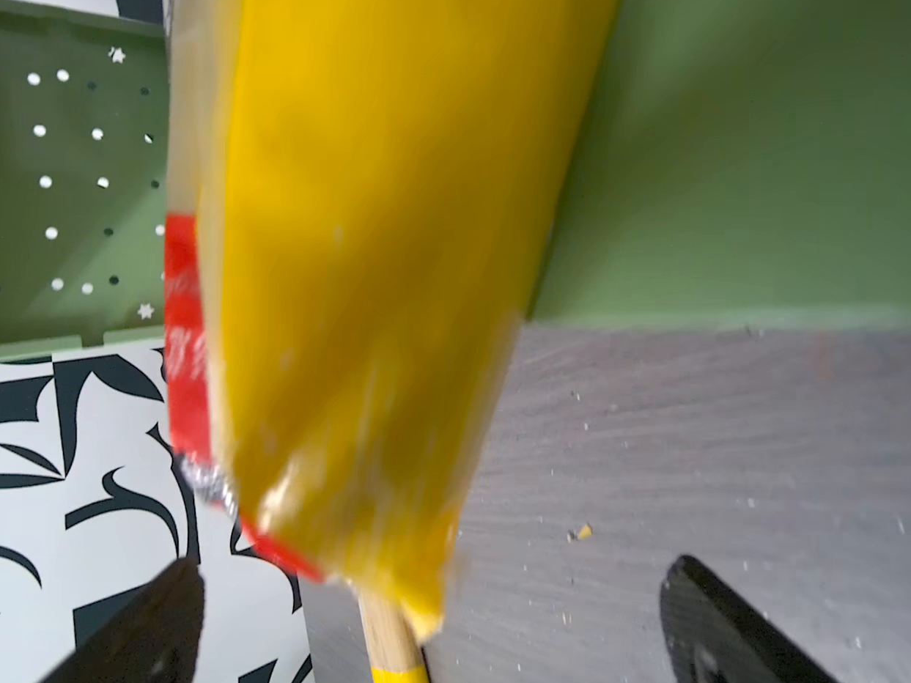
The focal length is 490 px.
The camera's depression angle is 34 degrees.
